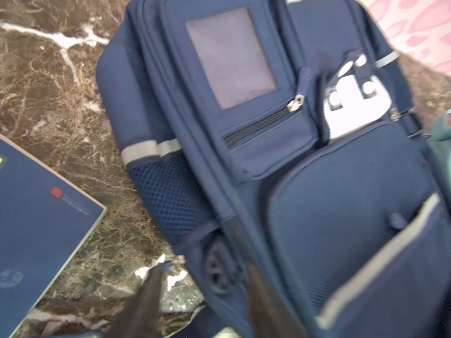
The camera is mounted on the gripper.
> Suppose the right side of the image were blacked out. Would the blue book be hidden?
no
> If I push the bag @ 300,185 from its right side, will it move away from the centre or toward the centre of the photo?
toward the centre
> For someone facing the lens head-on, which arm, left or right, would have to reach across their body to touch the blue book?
left
